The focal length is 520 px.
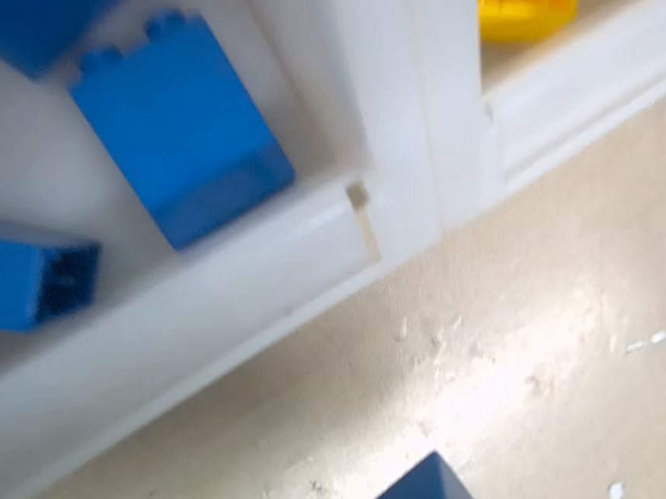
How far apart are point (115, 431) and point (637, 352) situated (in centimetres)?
14.5

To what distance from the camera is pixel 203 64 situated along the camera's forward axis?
0.124 metres

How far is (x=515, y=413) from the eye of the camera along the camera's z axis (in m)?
0.149

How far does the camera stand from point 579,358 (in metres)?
0.150

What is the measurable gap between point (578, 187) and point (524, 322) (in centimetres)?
4.2

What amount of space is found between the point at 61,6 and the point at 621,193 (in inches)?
5.85

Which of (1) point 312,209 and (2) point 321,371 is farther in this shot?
(2) point 321,371

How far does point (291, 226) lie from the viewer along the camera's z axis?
100mm

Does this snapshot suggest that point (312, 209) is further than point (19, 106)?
No

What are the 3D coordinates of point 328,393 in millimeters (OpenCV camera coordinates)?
(0, 38, 147)

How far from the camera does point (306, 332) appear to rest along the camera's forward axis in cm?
14.5

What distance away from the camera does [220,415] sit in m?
0.146

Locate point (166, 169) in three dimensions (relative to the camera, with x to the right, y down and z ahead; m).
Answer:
(-0.035, -0.016, 0.124)

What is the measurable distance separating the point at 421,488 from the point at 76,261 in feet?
0.290

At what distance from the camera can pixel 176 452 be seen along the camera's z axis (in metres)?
0.146

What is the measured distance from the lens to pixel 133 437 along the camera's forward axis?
145 millimetres

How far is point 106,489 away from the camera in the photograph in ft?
0.477

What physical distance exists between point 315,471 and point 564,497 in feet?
0.262

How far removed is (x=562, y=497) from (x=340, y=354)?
0.084 meters

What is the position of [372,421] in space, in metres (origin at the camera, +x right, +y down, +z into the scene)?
(0.012, 0.046, 0.148)

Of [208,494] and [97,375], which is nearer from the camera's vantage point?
[97,375]
